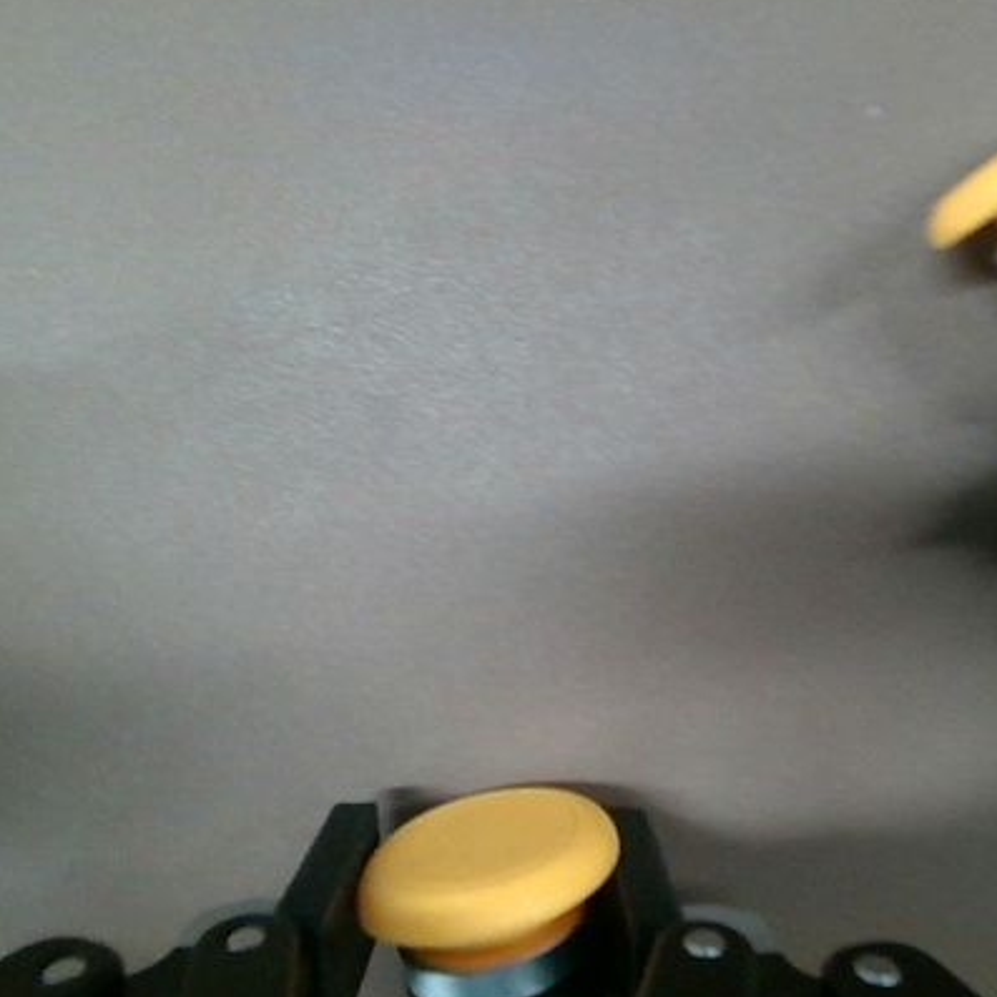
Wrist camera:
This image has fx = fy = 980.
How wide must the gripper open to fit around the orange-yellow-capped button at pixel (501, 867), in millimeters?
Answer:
36 millimeters
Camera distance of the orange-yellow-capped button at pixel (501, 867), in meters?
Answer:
0.132 meters
